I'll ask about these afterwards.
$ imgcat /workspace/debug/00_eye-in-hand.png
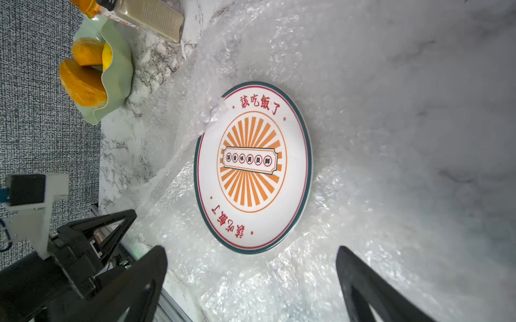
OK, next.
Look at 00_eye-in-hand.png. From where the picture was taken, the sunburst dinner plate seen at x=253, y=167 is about 0.22 m away.
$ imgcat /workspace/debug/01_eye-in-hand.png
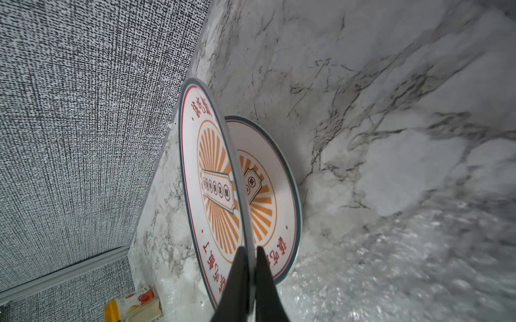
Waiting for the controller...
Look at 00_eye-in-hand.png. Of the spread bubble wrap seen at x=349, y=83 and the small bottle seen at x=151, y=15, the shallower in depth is the spread bubble wrap.
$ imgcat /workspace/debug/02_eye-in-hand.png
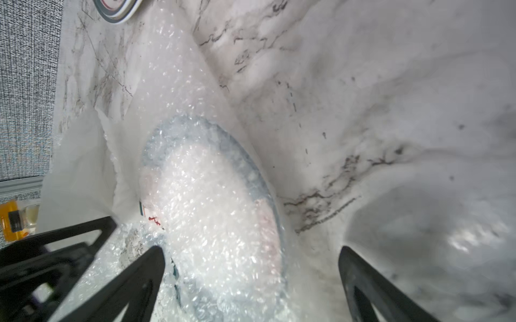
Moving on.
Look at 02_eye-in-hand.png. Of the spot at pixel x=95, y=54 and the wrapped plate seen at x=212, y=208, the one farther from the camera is the spot at pixel x=95, y=54.
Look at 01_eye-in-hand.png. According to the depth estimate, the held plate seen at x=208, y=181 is 0.16 m from the camera.
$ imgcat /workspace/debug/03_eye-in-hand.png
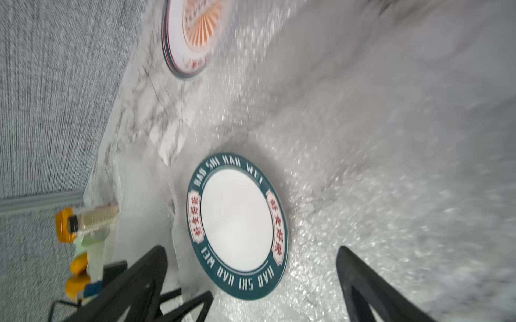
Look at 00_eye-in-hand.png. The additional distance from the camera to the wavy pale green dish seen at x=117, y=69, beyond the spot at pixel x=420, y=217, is 0.21 m.
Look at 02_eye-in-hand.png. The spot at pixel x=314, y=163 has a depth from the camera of 0.11 m.
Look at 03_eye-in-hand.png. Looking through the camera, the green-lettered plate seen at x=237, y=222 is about 0.26 m away.
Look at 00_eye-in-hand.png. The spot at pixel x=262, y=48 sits 0.22 m from the camera.
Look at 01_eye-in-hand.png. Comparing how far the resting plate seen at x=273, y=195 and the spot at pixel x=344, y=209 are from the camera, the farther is the resting plate seen at x=273, y=195.
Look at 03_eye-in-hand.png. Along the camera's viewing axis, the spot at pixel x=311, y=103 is 0.19 m out.
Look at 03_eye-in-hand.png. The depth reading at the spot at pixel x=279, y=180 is 0.22 m.
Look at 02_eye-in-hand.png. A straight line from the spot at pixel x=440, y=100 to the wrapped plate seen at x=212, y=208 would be 0.14 m long.
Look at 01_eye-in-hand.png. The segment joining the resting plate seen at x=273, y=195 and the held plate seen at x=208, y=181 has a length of 0.06 m.
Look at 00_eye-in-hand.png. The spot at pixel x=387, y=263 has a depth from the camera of 0.15 m.
